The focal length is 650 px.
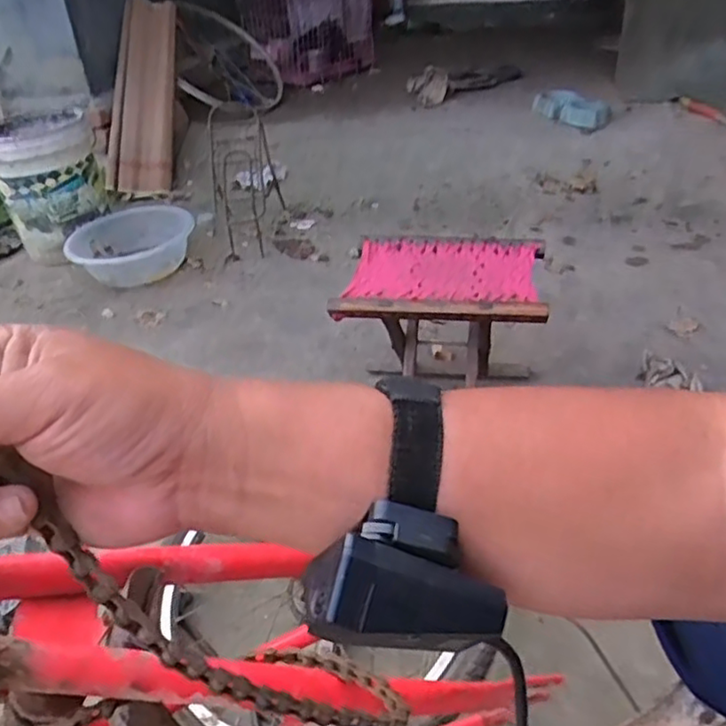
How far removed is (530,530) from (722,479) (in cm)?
7.3

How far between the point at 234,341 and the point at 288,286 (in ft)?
0.940

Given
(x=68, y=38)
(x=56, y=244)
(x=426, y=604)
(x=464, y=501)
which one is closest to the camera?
(x=426, y=604)

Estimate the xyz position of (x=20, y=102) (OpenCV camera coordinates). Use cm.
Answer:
(-119.7, -91.1, 228.6)

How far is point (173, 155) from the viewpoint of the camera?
7.597ft

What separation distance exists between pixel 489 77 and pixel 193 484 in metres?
2.797

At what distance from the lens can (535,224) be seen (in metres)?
1.804

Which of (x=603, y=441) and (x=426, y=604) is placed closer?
(x=426, y=604)

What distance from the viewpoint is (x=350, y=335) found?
146.3 cm

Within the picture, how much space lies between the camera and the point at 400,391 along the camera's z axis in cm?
27.0

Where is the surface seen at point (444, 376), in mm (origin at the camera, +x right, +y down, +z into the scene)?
(161, 27, 1294)

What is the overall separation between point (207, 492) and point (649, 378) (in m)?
1.094

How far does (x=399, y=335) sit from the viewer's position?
112.5 cm

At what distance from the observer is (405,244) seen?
1.155 m

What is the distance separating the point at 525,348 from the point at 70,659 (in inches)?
44.26

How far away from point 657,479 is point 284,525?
146 mm

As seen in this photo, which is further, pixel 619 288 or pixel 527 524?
pixel 619 288

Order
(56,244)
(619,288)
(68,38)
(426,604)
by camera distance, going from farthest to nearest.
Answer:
1. (68,38)
2. (56,244)
3. (619,288)
4. (426,604)

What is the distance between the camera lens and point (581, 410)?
0.875ft

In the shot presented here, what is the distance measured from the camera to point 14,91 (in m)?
2.260

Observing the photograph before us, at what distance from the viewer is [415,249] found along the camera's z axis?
113.5cm

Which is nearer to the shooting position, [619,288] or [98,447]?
[98,447]

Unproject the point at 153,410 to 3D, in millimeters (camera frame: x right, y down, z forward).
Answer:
(-75, 17, 235)
